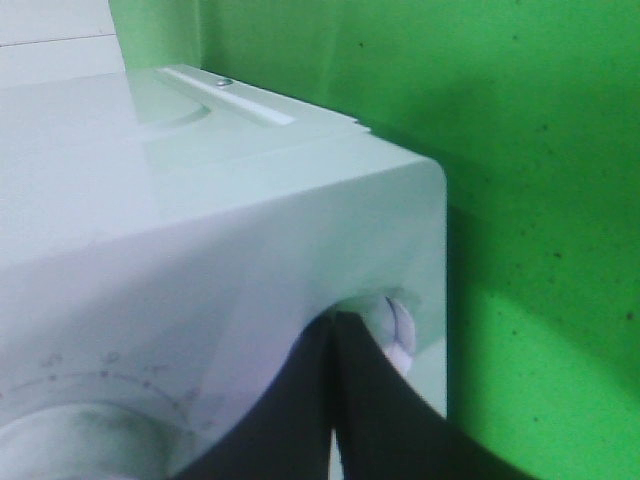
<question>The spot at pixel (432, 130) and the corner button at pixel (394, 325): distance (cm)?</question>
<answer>5.6 cm</answer>
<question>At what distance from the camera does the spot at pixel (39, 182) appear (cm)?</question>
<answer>11.4 cm</answer>
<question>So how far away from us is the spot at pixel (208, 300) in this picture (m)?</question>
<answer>0.096 m</answer>
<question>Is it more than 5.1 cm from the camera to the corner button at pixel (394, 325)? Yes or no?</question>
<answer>yes</answer>
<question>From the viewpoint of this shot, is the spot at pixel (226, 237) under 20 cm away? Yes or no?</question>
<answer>yes</answer>
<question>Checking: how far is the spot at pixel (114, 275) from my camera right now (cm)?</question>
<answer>8.8 cm</answer>
